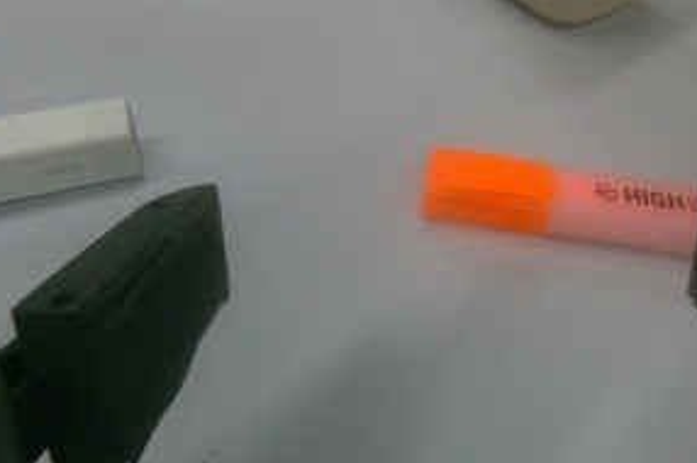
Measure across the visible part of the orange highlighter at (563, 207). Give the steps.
Actual size ≈ 2.2 cm
Edge pixels: (559, 235), (569, 170)
Size in the image = √((569 − 559)² + (235 − 170)²) = 66 px
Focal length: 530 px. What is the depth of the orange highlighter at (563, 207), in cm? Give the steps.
Distance from the camera = focal length × actual size ÷ size in the image = 530 × 2.2 ÷ 66 = 17.7 cm
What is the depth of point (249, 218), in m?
0.166
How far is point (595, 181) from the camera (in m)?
0.172
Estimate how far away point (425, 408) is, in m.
0.134
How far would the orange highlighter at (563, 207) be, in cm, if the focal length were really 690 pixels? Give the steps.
Distance from the camera = focal length × actual size ÷ size in the image = 690 × 2.2 ÷ 66 = 23.0 cm
